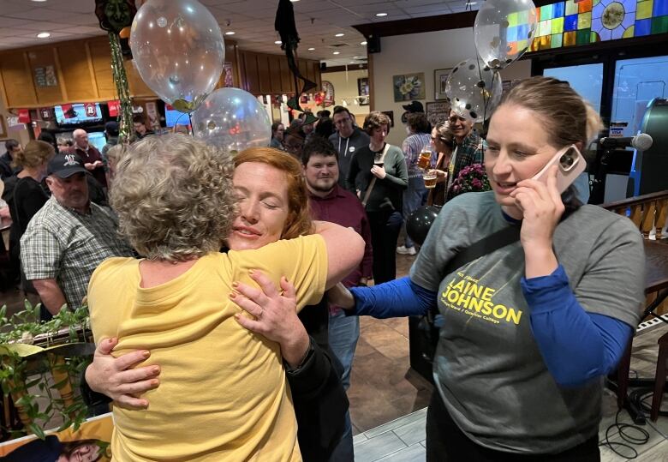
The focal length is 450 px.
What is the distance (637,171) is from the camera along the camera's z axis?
15.6 feet

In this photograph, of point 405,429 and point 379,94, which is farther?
point 379,94

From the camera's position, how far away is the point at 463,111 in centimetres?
342

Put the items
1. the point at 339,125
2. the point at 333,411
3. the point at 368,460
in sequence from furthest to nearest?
the point at 339,125 → the point at 368,460 → the point at 333,411

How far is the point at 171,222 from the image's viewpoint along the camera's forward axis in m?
0.82

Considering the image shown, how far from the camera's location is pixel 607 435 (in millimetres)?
2408

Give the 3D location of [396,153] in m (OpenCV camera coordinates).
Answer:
(0.55, -0.69, 3.96)

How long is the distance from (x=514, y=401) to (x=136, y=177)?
0.94 meters

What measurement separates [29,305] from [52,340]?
0.52 ft

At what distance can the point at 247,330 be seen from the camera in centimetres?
84

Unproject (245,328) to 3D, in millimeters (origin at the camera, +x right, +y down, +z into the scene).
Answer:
(-165, 181, 831)

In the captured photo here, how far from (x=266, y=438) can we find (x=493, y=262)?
0.63 meters

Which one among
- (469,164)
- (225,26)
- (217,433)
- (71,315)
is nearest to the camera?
(217,433)

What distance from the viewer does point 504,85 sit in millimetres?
7039

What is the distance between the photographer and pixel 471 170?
2451 millimetres

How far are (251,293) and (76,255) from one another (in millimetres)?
1964

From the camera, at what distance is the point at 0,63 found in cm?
831

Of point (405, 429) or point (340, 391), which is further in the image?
point (405, 429)

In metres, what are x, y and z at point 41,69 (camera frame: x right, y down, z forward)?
(-5.27, -2.91, 8.05)

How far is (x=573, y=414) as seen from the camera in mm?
996

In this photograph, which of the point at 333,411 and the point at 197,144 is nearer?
the point at 197,144

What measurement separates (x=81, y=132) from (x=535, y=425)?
21.7 ft

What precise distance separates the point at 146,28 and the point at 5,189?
155 inches
